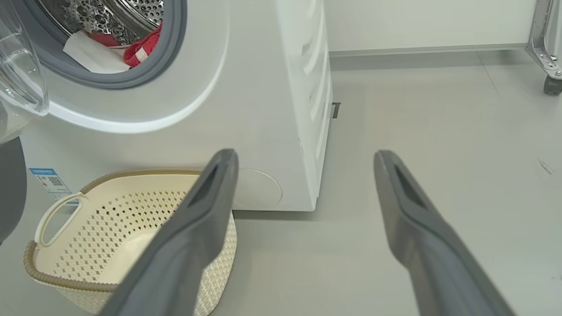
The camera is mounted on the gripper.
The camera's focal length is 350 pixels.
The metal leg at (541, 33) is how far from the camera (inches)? 34.6 inches
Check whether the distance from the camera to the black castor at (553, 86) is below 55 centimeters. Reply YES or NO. NO
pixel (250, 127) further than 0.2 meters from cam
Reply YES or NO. YES
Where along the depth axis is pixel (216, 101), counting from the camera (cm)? 51.8 centimeters
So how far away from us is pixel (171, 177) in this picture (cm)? 61.4 centimeters
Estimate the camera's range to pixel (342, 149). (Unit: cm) 80.0 centimeters
